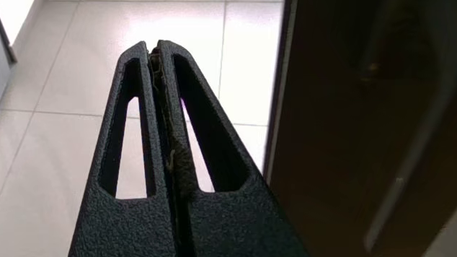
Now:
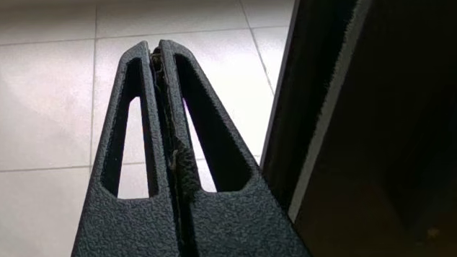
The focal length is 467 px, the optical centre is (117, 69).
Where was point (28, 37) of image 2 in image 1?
out of view
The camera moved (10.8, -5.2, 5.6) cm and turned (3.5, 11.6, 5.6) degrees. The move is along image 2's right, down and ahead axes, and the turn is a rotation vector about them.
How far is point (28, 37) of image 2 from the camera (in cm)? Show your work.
Match in image 1: out of view, so can't triangulate
Depth ~ 177.1 cm
